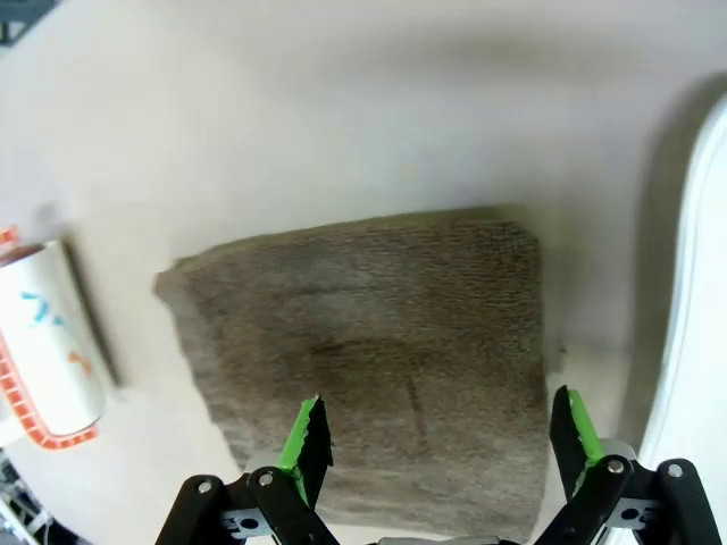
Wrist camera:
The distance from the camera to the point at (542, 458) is 16 cm.
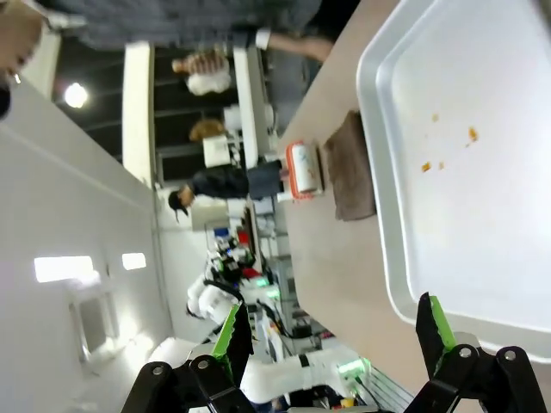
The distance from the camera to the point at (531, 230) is 19 cm.
